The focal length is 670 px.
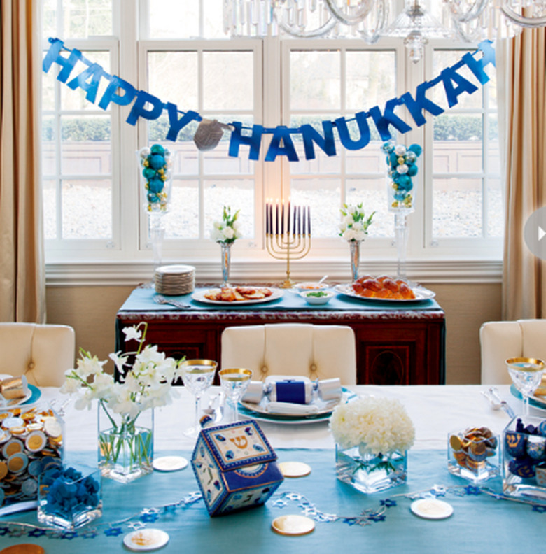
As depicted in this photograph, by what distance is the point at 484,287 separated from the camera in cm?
328

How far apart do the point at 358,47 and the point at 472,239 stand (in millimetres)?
1090

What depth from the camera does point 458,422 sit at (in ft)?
4.88

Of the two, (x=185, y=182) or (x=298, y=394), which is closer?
(x=298, y=394)

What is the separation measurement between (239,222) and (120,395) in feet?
6.71

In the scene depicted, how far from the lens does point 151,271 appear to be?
127 inches

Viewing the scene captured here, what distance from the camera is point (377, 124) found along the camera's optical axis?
315cm

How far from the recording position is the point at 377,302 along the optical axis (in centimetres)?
274

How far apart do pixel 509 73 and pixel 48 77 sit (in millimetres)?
2158

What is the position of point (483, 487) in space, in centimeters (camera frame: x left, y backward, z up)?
(-36, -116, -36)

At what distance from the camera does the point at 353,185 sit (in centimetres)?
330

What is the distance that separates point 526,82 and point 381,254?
1018 millimetres

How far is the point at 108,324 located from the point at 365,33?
216cm

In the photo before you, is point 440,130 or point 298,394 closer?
point 298,394

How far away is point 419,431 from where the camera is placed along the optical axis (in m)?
1.44

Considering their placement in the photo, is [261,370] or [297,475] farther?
[261,370]

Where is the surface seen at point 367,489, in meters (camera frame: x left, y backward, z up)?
(-0.16, -1.14, -0.36)

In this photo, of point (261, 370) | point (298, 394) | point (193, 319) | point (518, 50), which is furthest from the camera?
point (518, 50)

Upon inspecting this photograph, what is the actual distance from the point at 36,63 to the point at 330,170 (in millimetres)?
1431

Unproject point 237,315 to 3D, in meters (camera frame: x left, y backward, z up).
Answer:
(0.14, -2.59, -0.15)

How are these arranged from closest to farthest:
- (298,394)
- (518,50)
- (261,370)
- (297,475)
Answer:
(297,475) < (298,394) < (261,370) < (518,50)

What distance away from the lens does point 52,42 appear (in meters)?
3.06

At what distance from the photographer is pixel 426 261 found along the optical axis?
3223 millimetres
